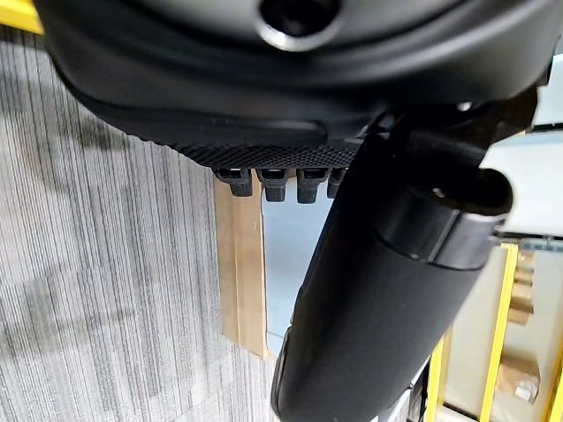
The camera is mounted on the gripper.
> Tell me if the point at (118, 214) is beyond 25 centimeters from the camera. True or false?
true
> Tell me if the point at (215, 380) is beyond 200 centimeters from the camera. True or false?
false
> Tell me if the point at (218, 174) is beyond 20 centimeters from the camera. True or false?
false
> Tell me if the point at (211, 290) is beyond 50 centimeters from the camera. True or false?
true
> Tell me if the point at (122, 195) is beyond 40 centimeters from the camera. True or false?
true
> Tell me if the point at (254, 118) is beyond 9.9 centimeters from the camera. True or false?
false
